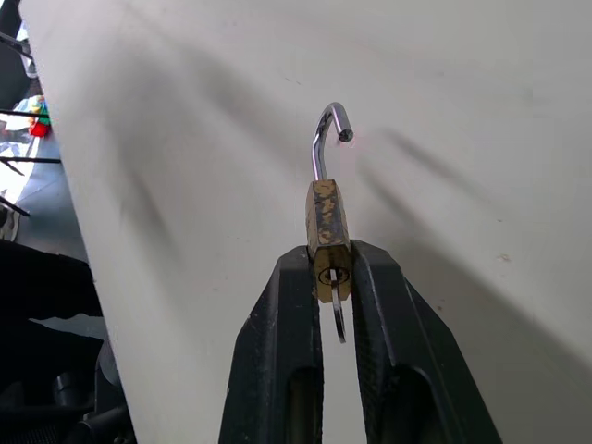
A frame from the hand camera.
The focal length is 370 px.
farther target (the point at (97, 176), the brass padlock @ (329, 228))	point at (97, 176)
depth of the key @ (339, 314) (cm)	10.0
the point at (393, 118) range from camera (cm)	13.7
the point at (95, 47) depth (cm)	33.4
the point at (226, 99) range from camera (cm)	19.9
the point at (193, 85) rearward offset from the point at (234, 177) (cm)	4.1
